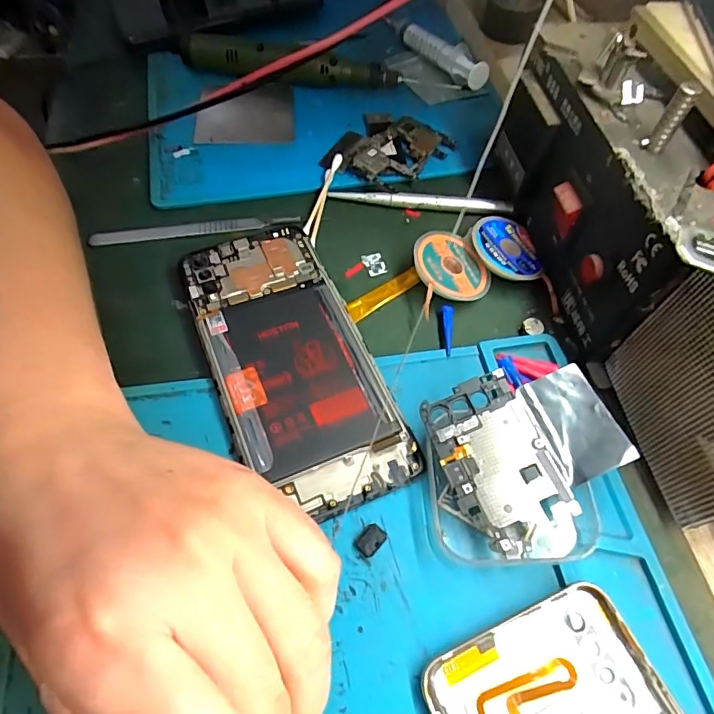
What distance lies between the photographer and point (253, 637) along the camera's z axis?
133 mm

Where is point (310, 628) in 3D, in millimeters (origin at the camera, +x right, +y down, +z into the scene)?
(-13, 78, 142)

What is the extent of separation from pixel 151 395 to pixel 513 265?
19.5 centimetres

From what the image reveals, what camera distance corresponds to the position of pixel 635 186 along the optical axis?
191 mm

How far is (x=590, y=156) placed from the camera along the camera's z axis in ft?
0.715

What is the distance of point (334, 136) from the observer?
1.085ft

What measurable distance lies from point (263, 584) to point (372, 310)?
0.509 feet

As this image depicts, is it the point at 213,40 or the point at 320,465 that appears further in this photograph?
the point at 213,40

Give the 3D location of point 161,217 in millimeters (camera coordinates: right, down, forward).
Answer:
(-116, -83, 292)

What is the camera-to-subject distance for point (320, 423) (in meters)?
0.216

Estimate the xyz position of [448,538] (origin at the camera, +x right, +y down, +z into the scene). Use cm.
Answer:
(3.7, 7.4, 20.1)

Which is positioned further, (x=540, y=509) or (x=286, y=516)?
(x=540, y=509)

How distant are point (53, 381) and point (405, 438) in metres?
0.140

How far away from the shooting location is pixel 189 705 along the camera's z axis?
11.2cm

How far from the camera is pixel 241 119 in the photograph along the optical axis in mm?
367

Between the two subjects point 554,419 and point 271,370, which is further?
point 271,370

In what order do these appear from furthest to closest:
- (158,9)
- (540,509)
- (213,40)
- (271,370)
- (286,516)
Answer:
1. (158,9)
2. (213,40)
3. (271,370)
4. (540,509)
5. (286,516)

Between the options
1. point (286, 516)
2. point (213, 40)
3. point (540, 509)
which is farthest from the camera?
point (213, 40)

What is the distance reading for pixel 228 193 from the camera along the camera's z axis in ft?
0.998

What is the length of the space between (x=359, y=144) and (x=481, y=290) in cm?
13.5

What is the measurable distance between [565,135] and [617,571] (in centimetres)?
19.4

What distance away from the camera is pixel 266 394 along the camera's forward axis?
0.730ft

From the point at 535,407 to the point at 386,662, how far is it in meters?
0.114
